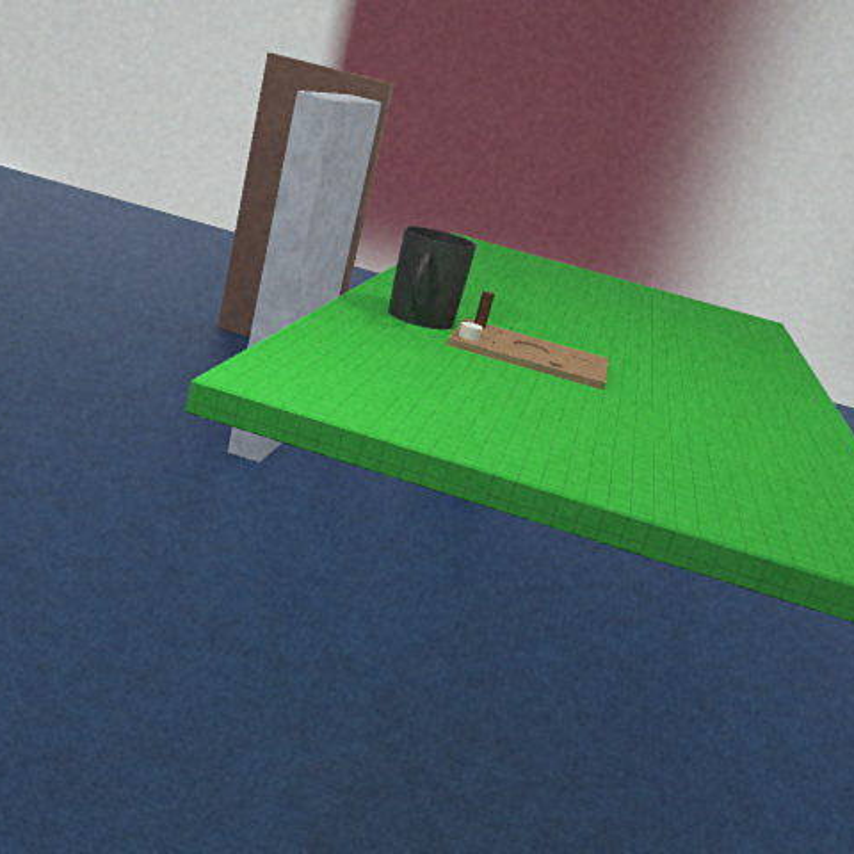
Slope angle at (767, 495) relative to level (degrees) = 0
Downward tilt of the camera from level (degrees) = 19
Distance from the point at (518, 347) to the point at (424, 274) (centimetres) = 13.5
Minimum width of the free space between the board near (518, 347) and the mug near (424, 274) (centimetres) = 0.8
